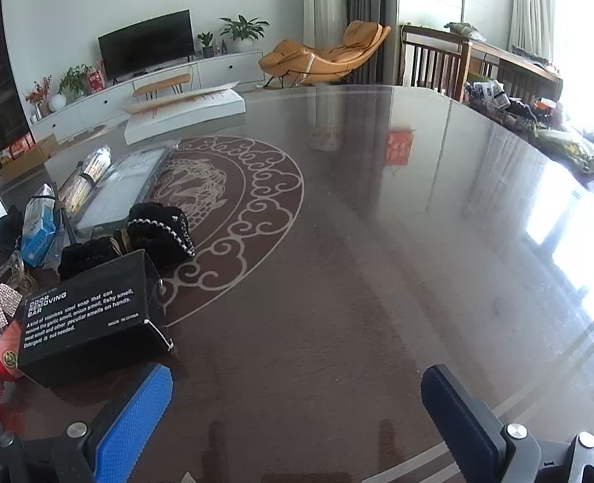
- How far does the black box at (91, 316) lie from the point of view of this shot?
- 13.4 cm.
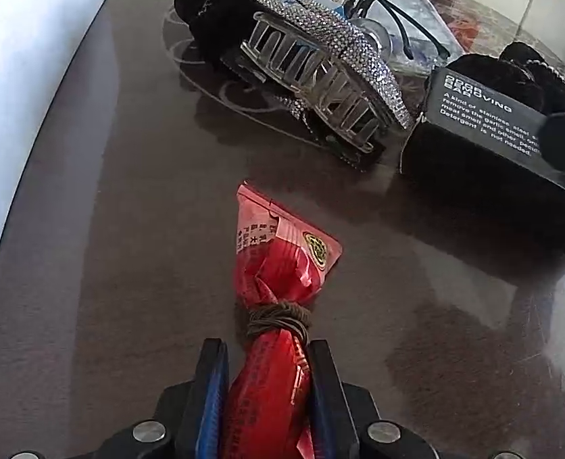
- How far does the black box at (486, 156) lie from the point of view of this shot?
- 15.7 cm.
